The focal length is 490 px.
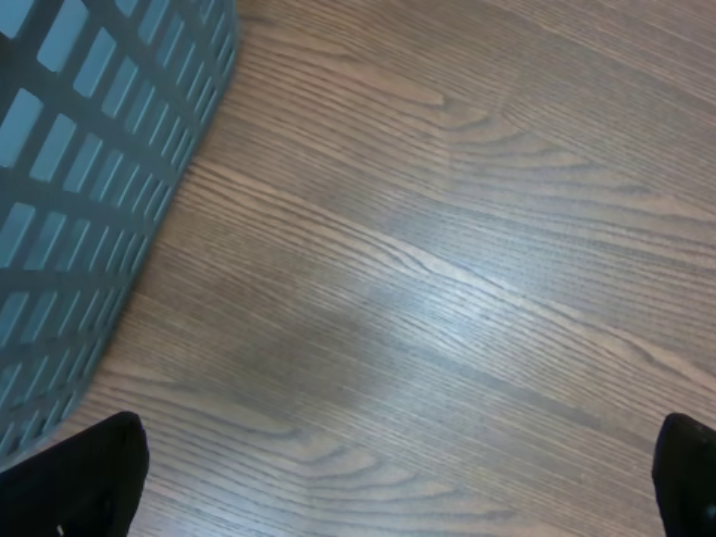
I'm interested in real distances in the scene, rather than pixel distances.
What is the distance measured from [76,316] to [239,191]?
142 millimetres

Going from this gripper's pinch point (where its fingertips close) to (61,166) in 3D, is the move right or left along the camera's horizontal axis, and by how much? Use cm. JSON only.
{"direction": "left", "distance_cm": 12.5}

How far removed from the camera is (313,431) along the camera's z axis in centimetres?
36.7

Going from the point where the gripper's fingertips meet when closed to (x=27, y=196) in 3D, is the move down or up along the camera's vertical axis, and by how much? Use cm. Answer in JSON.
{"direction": "up", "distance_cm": 6.1}

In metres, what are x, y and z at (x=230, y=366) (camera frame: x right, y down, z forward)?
(-0.094, 0.073, 0.369)

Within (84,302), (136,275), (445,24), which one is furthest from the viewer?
(445,24)

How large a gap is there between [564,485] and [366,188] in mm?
279

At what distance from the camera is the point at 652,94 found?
1.255 feet

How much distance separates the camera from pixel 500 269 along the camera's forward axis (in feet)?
1.226

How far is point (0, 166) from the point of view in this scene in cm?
16.8

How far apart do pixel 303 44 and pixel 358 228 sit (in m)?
0.152

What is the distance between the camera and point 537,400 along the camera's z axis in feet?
1.210

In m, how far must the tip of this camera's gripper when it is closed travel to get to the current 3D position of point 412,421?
0.287

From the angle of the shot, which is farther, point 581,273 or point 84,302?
point 581,273

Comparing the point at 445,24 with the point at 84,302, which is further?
the point at 445,24

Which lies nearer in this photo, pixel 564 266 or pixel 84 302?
pixel 84 302

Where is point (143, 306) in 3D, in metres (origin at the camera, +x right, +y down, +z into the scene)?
(-0.158, 0.028, 0.370)

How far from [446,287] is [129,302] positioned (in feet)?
0.781

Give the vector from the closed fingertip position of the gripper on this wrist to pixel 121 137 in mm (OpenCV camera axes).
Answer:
(-120, -97, 147)

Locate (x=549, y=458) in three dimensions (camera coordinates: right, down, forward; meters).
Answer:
(0.150, 0.149, 0.367)

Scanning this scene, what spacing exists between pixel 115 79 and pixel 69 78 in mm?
33

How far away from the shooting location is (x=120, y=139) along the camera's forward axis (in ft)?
0.792

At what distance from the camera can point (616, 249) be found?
0.375m

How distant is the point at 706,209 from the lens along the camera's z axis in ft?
1.240

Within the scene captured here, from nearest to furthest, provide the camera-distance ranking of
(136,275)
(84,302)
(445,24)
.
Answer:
(84,302)
(136,275)
(445,24)

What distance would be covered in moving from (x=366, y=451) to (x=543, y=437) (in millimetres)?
139

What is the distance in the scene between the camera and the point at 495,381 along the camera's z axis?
36.9cm
